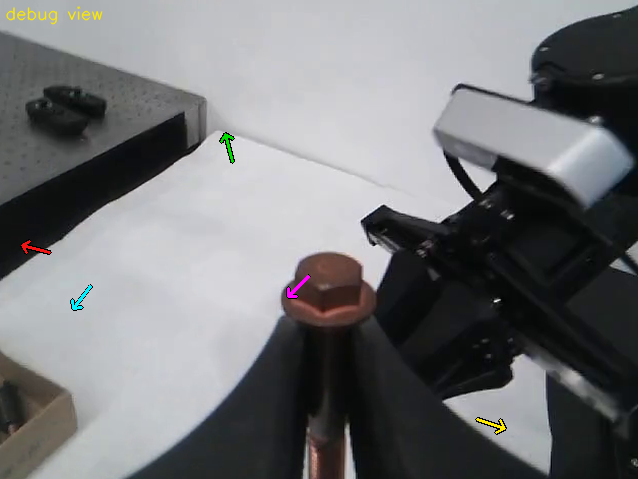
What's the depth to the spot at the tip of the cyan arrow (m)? ~0.553 m
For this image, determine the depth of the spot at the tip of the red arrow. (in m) ~0.611 m
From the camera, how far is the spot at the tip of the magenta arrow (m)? ~0.105 m
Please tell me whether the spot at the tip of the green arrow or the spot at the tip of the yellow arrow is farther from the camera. the spot at the tip of the green arrow
